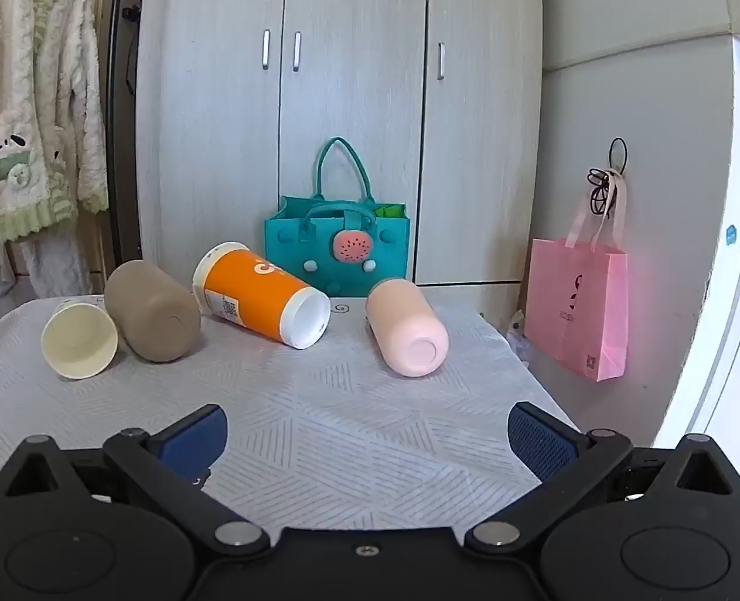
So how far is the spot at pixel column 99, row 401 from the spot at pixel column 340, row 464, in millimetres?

approximately 199 mm

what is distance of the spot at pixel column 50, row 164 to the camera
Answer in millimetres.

approximately 652 mm

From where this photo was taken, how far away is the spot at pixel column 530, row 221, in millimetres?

approximately 1158 mm

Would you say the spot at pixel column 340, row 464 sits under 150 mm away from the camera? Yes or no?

no

